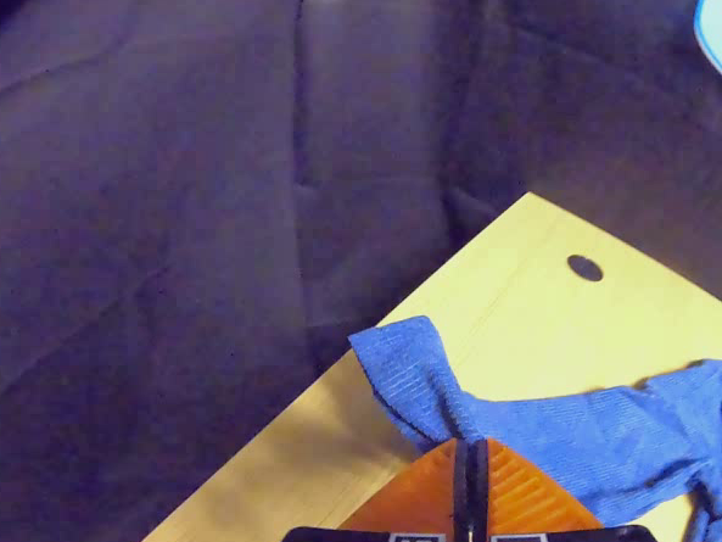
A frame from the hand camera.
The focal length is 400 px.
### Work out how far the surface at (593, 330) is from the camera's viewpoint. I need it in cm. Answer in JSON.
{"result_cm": 35.2}

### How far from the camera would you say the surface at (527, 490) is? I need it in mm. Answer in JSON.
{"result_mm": 88}

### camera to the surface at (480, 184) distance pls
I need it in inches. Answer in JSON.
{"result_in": 21.5}

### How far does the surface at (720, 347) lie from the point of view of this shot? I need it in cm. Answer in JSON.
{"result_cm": 32.4}

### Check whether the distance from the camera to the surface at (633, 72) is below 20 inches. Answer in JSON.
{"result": true}

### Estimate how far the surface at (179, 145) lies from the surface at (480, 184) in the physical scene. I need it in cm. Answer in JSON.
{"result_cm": 41.3}

